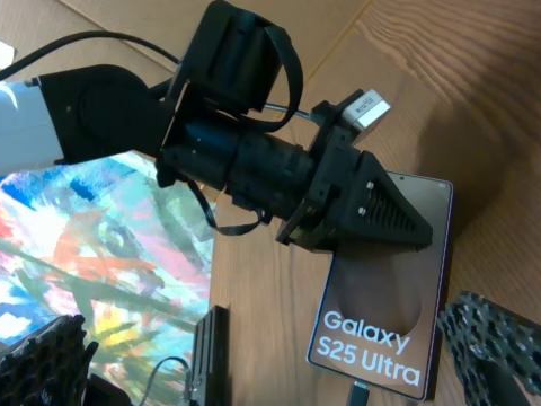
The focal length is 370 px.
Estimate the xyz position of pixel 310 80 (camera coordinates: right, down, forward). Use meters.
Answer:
(0.072, -0.221, 0.665)

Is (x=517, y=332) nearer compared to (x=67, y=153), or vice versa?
(x=517, y=332)

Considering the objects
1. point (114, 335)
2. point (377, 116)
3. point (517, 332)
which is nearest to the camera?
point (517, 332)

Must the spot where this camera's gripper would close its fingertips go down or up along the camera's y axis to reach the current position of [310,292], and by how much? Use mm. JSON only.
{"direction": "down", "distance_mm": 58}

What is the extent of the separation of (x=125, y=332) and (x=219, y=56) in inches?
45.73

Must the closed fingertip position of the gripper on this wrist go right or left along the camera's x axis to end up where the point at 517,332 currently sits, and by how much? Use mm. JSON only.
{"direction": "right", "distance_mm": 53}

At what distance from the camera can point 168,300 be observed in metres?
1.089

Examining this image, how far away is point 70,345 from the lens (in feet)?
0.285

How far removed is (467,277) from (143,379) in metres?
1.386

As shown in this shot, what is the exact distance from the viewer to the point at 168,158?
25.7cm

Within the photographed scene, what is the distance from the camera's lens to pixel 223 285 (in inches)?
22.87

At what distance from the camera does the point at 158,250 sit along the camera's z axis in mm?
968

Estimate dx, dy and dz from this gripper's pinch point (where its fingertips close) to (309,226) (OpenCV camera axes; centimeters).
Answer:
(3.2, -1.8, 16.6)

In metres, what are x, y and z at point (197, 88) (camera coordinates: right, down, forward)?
(-0.050, -0.078, 0.248)

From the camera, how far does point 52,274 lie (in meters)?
1.017

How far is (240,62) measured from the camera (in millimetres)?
243

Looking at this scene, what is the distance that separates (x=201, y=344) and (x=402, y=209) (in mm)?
364

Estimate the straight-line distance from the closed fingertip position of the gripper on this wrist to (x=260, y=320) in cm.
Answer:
35.9

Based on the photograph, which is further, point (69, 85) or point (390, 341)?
point (390, 341)

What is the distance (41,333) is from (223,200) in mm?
709

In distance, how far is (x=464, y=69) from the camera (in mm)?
340

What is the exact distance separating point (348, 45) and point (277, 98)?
0.148 meters

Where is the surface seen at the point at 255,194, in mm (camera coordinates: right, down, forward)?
(-11, -6, 260)

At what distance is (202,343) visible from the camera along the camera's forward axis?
1.643 ft

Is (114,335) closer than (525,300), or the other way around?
(525,300)

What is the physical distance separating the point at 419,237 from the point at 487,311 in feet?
0.616

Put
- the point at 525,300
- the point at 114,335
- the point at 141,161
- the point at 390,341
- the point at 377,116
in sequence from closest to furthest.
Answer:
the point at 525,300
the point at 390,341
the point at 377,116
the point at 141,161
the point at 114,335
